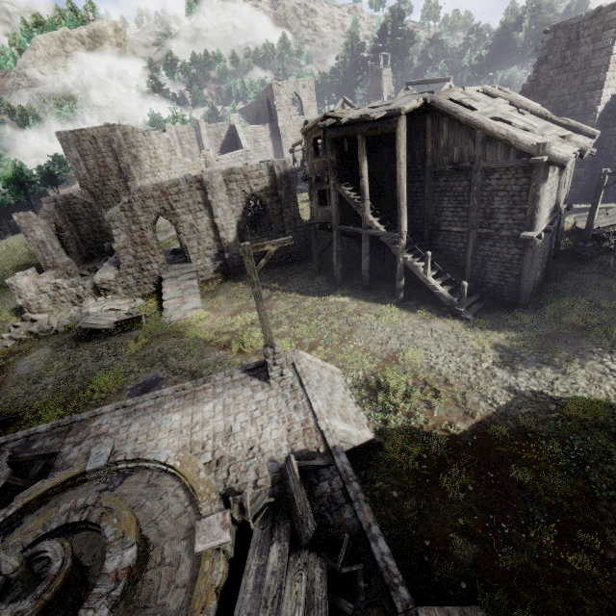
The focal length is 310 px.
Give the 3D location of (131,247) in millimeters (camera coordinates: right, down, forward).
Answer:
(-12580, -4285, 21938)

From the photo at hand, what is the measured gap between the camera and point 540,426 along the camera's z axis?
938 centimetres

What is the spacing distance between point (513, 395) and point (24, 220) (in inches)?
1281

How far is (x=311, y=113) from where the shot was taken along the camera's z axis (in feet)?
143

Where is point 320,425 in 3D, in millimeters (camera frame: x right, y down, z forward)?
(364, 3302, 8625)

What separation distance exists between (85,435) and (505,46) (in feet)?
259

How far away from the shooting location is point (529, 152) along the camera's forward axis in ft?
40.0

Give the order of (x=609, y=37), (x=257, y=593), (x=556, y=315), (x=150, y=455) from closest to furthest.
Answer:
1. (x=257, y=593)
2. (x=150, y=455)
3. (x=556, y=315)
4. (x=609, y=37)

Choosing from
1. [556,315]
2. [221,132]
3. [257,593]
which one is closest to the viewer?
[257,593]

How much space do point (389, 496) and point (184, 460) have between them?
538cm

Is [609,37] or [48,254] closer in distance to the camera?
[609,37]

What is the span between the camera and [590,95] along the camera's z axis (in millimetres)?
19609

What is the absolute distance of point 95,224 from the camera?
2938 centimetres

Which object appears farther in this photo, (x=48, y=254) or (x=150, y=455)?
(x=48, y=254)

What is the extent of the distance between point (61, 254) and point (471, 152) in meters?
29.8

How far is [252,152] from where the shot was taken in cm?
4391

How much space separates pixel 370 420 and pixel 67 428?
33.1ft

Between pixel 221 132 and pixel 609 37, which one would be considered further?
pixel 221 132

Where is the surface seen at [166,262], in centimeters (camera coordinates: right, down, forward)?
(-1072, -347, 2341)

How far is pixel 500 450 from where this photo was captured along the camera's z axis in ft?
29.2

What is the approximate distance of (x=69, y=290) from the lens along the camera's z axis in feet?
72.3

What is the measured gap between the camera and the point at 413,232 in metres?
17.0

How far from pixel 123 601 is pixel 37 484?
13.4 ft
